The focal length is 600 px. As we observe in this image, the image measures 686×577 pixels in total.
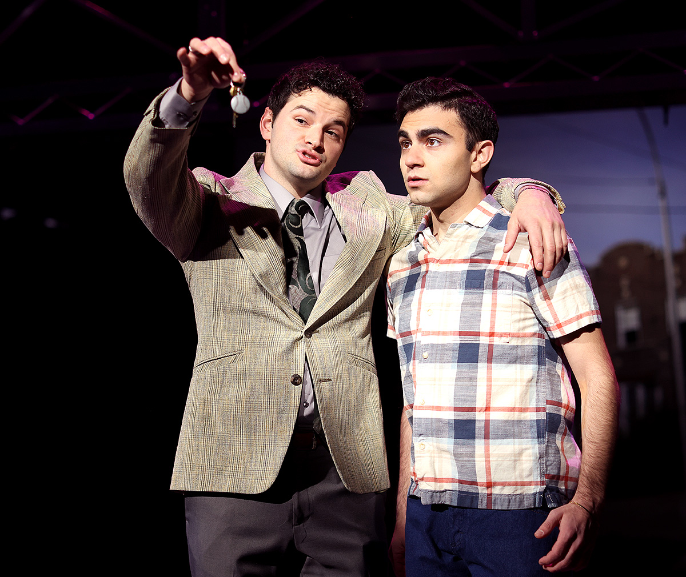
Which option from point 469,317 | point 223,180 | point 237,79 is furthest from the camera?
point 223,180

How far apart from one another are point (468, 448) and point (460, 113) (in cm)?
93

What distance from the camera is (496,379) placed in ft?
4.87

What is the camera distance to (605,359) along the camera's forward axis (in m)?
1.44

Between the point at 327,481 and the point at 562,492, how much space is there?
2.01 ft

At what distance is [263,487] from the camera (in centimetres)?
154

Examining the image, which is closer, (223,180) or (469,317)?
(469,317)

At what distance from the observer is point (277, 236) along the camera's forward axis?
5.56 feet

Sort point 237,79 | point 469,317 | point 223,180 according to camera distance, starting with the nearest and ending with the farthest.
point 237,79 → point 469,317 → point 223,180

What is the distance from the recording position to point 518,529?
1396mm

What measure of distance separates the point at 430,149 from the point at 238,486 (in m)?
1.05

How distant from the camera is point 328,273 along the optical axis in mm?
1743

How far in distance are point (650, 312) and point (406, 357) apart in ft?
59.0

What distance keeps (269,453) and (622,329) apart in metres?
15.8

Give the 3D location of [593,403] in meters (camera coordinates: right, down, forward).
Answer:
(0.59, 0.27, 1.42)

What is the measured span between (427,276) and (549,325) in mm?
347

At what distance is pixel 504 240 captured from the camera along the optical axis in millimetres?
1562

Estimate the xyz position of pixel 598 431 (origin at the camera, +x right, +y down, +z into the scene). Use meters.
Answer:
(0.60, 0.33, 1.41)

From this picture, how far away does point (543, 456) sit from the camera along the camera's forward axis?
144 cm

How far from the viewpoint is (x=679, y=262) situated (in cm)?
1741

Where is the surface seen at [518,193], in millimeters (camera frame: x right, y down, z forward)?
(503, -271, 1729)

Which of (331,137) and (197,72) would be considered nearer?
(197,72)
